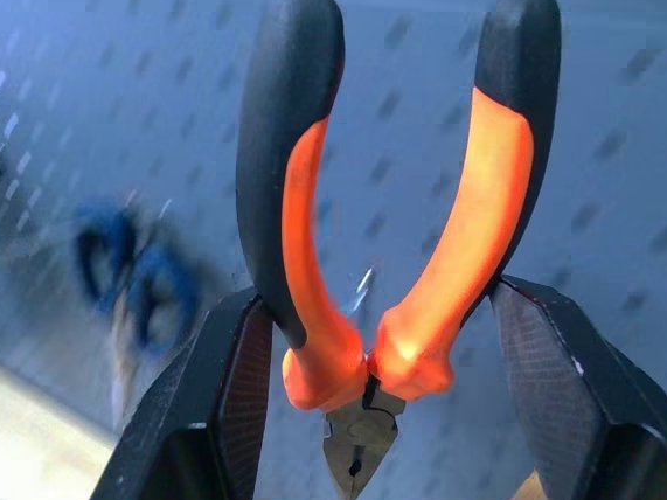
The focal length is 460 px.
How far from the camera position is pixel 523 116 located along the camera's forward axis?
0.232ft

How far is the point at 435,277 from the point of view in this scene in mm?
88

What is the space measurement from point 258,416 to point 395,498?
22.4cm

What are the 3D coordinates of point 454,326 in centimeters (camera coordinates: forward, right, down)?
(9.0, 2.4, 1.5)

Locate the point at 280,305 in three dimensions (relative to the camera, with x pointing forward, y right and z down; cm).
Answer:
(8.1, -0.9, 1.0)

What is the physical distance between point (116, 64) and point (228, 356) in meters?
0.195

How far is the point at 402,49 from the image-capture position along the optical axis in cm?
15.5

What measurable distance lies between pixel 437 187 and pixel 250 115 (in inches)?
4.42

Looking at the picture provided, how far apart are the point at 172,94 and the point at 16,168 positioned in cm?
13.8

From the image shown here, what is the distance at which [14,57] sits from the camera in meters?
0.242

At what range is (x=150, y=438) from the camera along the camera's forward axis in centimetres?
6.1

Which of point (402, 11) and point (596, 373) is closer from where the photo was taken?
point (596, 373)

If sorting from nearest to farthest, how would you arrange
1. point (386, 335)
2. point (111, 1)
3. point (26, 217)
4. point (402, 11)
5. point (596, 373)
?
point (596, 373) < point (386, 335) < point (402, 11) < point (111, 1) < point (26, 217)

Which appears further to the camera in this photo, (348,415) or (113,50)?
(113,50)

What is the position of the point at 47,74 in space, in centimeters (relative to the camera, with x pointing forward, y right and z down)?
(23.6, -14.7, -9.0)

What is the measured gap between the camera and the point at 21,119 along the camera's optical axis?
0.257 m

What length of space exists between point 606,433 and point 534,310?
0.076 feet

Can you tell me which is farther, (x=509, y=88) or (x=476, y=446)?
(x=476, y=446)

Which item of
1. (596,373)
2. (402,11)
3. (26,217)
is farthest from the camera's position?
(26,217)

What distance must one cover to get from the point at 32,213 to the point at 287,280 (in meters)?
0.276

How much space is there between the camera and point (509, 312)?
0.089 m

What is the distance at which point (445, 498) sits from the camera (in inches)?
9.72

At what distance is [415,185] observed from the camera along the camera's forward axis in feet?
0.566
